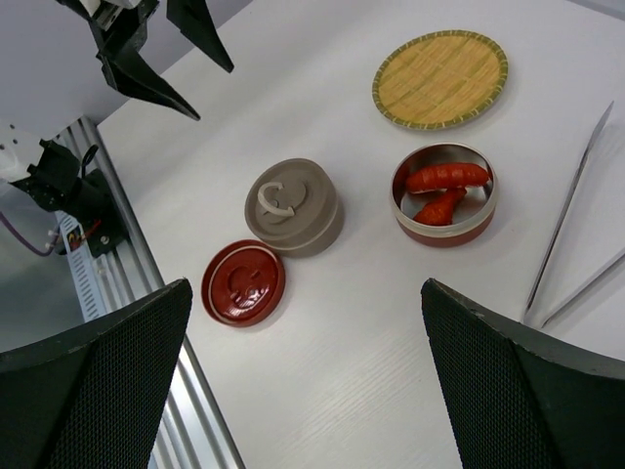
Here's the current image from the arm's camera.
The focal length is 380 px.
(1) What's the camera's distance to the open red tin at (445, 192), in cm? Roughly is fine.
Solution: 44
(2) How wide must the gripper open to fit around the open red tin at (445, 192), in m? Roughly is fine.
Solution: 0.11
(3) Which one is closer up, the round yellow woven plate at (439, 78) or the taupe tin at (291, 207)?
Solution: taupe tin
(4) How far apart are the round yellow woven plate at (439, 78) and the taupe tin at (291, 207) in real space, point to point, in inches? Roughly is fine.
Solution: 11
